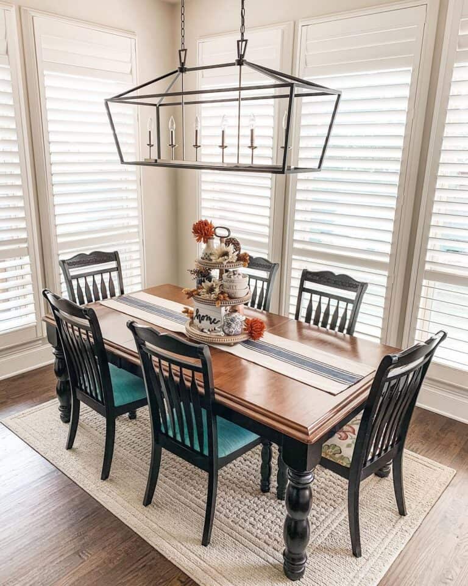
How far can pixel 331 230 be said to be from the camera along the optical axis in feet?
11.5

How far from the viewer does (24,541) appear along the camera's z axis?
2160 mm

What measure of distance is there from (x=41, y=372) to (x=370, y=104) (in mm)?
3104

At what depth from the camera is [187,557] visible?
6.79 ft

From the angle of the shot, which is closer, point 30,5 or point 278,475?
point 278,475

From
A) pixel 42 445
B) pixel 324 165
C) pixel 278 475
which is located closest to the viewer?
pixel 278 475

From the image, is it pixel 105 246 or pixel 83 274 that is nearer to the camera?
pixel 83 274

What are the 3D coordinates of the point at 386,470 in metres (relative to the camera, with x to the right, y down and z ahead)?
(0.83, 0.96, 2.59)

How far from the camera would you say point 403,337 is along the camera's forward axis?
3.34 m

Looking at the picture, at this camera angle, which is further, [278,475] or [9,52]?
[9,52]

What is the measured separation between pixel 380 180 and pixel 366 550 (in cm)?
223

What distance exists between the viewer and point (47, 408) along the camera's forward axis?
321 cm

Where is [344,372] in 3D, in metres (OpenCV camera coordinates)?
(0.50, 0.36, 2.19)

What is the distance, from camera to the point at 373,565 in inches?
80.7

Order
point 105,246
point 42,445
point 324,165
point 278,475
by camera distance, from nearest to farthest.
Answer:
1. point 278,475
2. point 42,445
3. point 324,165
4. point 105,246

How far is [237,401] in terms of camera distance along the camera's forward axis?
192cm

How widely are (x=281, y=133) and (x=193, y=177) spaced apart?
1059 millimetres

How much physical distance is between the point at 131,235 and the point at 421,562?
327 cm

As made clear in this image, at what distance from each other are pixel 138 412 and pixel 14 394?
944 mm

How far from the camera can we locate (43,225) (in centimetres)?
366

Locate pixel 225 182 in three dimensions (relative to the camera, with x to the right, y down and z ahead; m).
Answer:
(-0.08, -0.96, 4.16)

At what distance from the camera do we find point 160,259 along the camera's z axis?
466 cm

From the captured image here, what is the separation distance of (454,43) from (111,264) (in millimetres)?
2970
